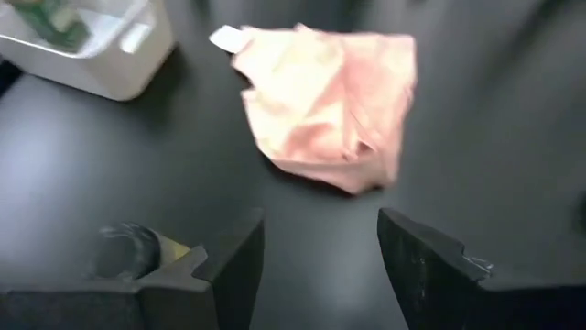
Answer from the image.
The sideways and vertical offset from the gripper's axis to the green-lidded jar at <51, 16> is 300 millimeters left and 104 millimeters up.
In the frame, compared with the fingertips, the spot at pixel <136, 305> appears lower.
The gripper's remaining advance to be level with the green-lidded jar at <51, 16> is 290 millimeters.
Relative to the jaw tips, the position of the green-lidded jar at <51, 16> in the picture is higher.
